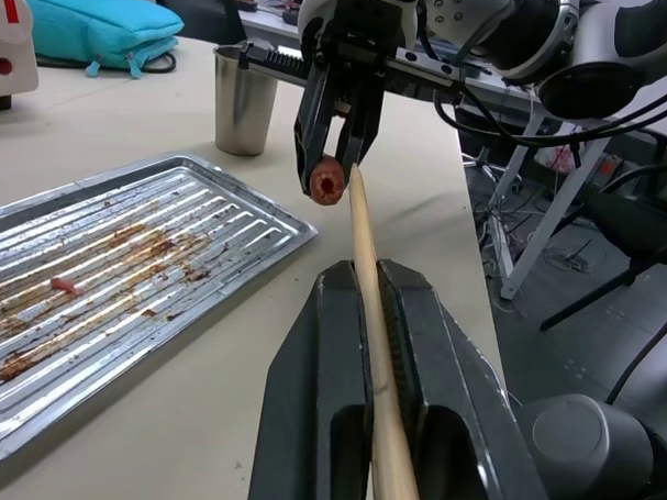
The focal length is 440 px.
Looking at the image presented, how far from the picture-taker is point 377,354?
7.3cm

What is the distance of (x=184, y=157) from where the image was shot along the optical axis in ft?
1.197

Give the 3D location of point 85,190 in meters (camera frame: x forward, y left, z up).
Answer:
(0.296, 0.171, 0.041)

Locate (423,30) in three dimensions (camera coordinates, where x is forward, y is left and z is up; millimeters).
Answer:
(279, -58, 143)

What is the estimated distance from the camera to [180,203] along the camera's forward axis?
0.314 metres

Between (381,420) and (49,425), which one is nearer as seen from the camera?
(381,420)

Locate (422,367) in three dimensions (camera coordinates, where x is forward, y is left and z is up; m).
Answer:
(0.064, -0.013, -0.017)

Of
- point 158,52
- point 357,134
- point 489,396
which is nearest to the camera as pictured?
point 489,396

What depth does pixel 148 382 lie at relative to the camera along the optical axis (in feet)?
0.612

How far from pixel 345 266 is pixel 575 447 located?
36.2 centimetres

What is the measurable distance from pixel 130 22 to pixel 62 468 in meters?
0.561

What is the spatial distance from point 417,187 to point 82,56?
44.6cm

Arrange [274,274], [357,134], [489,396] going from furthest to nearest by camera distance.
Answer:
[274,274], [357,134], [489,396]

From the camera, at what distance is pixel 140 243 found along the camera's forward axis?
0.268m

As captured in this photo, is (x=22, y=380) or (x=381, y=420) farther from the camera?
(x=22, y=380)

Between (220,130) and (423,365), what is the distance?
0.395 meters

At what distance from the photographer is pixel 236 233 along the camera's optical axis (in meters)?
0.300

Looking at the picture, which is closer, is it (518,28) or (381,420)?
(381,420)

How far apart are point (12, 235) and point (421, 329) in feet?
0.887

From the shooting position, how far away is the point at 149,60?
611 mm

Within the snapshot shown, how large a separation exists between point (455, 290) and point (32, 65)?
41.6 cm

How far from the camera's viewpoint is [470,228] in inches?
15.25

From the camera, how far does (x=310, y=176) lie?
0.650 ft
